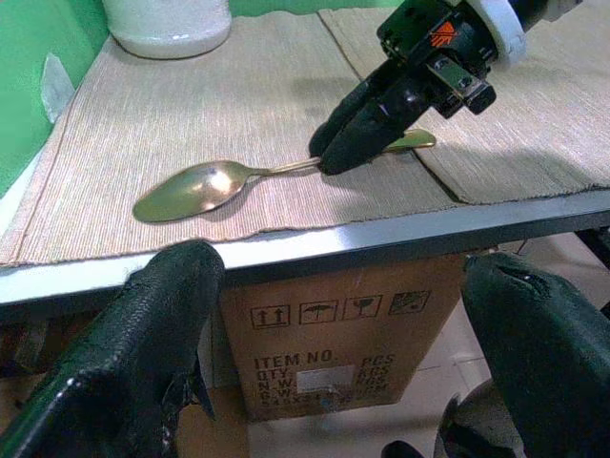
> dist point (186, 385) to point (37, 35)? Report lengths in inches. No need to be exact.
Around 11 inches.
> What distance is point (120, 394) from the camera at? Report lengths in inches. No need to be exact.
Around 2 inches.
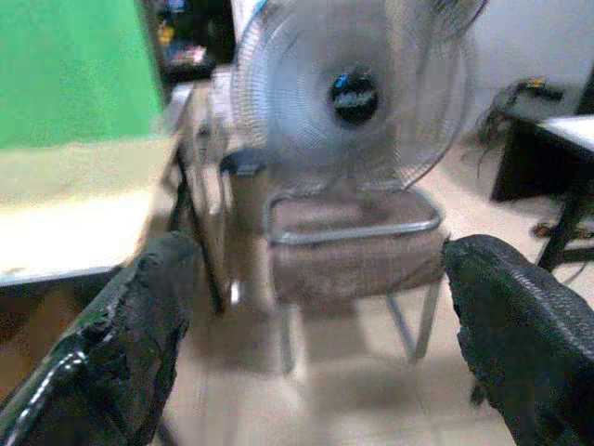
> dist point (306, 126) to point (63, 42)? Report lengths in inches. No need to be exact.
Around 15 inches.
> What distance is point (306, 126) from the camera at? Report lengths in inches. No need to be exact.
Around 27 inches.
